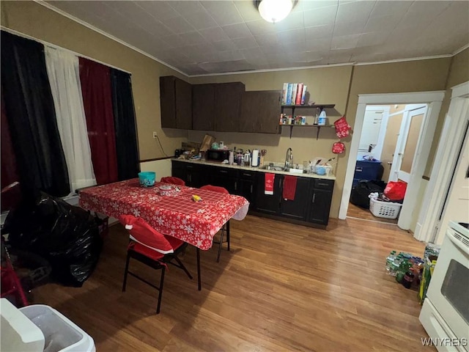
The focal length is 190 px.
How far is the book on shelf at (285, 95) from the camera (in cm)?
324.8
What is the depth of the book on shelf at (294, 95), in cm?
318.9
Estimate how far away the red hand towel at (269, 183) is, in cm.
326.0
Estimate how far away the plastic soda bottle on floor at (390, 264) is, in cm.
224.4
